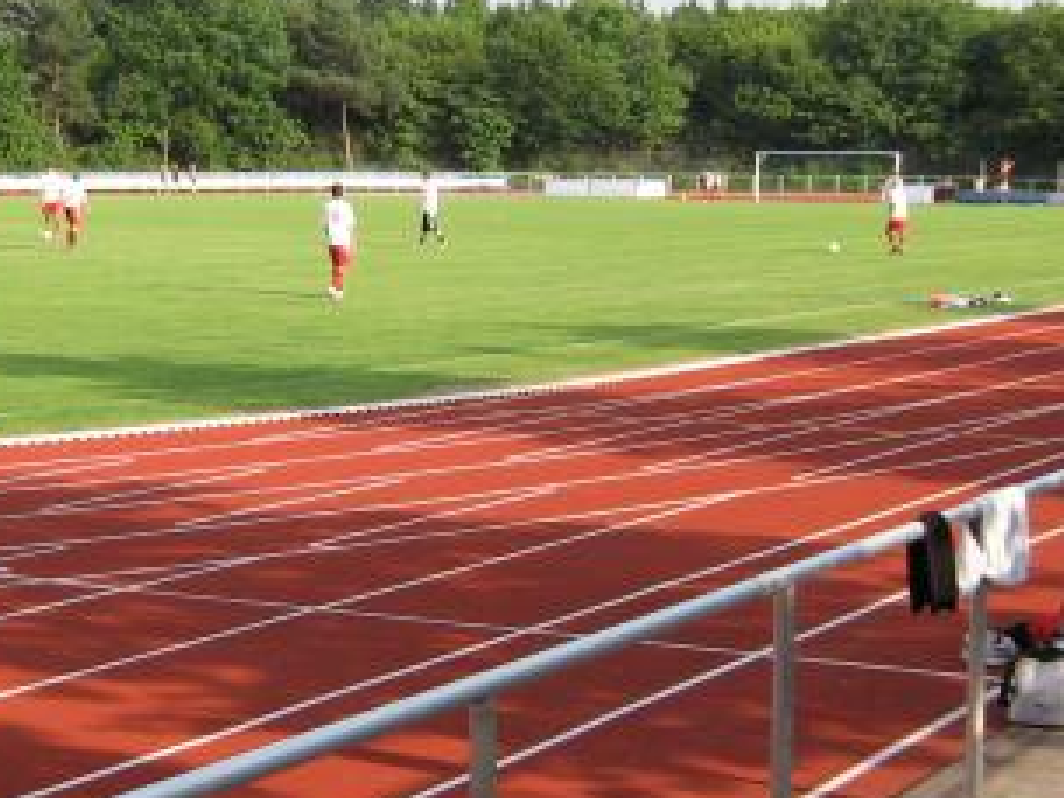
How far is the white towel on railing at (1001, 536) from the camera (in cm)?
750.4
